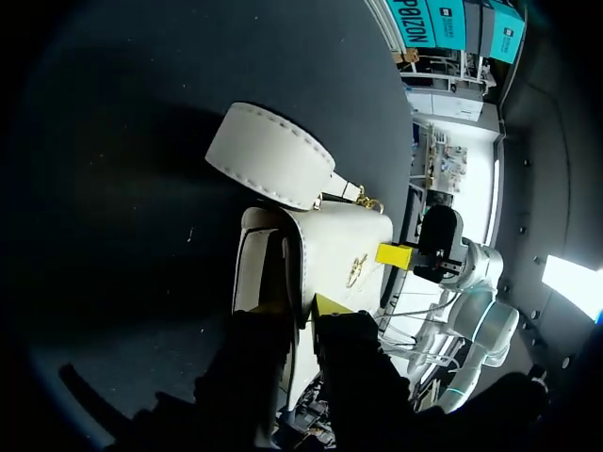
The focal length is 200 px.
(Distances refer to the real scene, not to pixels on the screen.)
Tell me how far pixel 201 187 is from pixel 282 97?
77 mm

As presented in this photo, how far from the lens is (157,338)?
0.071 m

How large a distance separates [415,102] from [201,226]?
4300mm

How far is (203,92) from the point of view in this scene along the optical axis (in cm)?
6.9

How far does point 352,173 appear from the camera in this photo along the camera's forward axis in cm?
21.4

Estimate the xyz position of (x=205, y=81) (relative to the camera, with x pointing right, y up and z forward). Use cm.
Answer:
(-4.5, 6.7, 6.8)

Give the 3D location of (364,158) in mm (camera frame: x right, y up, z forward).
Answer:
(80, 83, 235)

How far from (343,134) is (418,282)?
4.833m

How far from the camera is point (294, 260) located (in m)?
0.098

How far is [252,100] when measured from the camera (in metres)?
0.092

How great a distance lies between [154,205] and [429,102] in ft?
14.090

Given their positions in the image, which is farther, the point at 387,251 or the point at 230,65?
the point at 387,251

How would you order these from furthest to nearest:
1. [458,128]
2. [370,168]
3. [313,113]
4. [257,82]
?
[458,128], [370,168], [313,113], [257,82]

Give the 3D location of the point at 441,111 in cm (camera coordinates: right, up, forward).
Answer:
(283.0, 228.1, 279.8)

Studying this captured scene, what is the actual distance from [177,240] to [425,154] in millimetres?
4846

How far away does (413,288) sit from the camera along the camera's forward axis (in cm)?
396.4

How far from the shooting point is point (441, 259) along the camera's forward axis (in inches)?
8.90

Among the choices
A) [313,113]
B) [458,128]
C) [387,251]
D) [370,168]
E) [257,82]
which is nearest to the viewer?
[257,82]

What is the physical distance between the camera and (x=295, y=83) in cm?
11.4

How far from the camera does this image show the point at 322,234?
115mm

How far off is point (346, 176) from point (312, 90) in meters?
0.097

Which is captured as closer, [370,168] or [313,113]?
[313,113]

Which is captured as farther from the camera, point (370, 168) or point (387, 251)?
point (370, 168)
